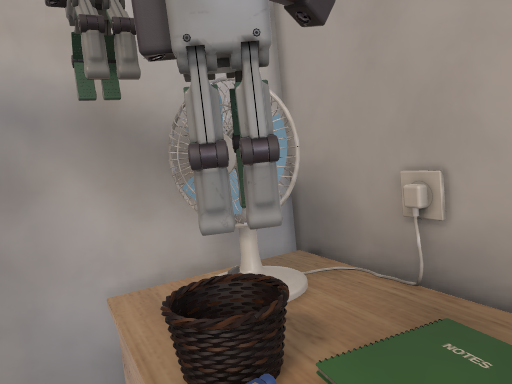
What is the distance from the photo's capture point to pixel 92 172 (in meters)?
0.804

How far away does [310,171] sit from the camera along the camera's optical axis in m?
0.951

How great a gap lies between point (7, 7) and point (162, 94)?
1.053 ft

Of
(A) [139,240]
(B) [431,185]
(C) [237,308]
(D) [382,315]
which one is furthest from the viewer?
(A) [139,240]

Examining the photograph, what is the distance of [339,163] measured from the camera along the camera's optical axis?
2.795 ft

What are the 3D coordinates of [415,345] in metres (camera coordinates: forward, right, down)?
(0.462, 0.192, 0.185)

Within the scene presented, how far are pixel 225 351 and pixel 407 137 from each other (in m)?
0.490

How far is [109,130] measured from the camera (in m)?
0.817

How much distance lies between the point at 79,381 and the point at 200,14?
851 mm

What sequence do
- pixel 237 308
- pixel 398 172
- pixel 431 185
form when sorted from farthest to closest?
pixel 398 172 → pixel 431 185 → pixel 237 308

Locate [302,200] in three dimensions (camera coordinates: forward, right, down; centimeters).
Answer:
(99.9, 12.1, 2.2)

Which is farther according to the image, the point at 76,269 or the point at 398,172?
the point at 76,269

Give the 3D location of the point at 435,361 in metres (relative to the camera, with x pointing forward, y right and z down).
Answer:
(0.425, 0.199, 0.188)

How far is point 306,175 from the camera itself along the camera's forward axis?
0.968 metres

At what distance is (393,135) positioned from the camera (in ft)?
2.328

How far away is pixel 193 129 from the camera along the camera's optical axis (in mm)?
222

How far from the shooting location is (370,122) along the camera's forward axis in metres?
0.755

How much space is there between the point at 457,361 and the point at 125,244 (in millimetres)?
662

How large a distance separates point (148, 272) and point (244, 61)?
73.6 cm

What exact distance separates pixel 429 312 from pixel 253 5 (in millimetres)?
527

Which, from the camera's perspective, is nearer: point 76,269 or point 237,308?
point 237,308

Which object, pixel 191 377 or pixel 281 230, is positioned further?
pixel 281 230

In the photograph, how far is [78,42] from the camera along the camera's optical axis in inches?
18.19
